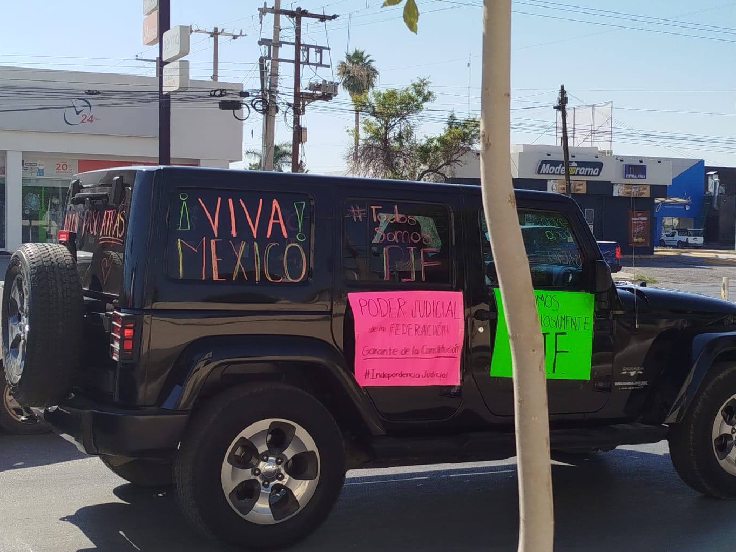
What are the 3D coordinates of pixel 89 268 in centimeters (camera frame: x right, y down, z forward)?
(-159, -4, 511)

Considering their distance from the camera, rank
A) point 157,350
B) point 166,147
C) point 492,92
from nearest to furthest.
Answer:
point 492,92 → point 157,350 → point 166,147

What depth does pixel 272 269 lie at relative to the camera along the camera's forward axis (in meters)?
4.82

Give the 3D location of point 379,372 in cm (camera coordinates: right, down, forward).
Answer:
(7, 54, 498)

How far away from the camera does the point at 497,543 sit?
5.02 m

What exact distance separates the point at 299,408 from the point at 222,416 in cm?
41

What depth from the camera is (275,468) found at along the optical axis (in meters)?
4.65

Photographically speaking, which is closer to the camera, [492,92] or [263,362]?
[492,92]

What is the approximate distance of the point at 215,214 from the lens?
476 centimetres

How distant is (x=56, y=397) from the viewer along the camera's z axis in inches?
186

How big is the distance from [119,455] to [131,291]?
0.81 meters

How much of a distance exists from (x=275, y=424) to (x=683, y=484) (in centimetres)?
330

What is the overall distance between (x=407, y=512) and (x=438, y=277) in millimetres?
1525

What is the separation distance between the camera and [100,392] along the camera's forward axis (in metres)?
4.72

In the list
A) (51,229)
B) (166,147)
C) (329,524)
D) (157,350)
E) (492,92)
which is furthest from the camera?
(51,229)

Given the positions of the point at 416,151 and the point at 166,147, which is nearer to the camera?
the point at 166,147

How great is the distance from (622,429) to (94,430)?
3.15 meters

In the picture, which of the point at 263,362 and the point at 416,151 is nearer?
the point at 263,362

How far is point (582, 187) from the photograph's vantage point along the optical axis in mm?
49522

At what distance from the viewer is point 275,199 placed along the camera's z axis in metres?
4.91

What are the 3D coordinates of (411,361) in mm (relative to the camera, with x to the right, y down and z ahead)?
(244, 483, 5050)

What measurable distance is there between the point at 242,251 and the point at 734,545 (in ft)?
10.5

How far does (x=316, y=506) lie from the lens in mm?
4728
